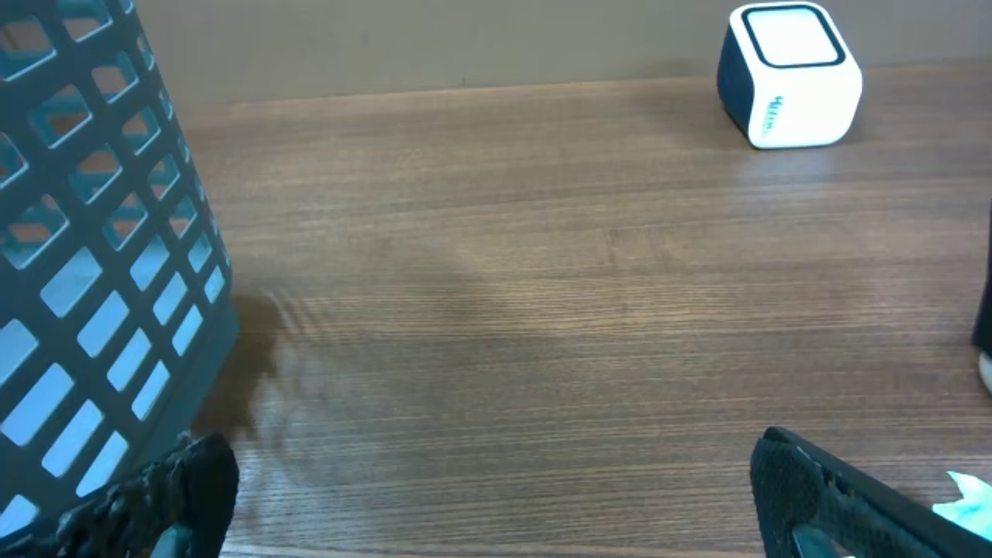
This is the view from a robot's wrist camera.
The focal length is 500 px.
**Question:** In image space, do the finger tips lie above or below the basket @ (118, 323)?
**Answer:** below

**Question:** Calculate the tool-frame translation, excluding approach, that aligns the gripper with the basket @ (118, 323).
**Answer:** 159 millimetres to the left, 36 millimetres down

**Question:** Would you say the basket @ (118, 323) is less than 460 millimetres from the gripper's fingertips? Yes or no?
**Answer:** yes

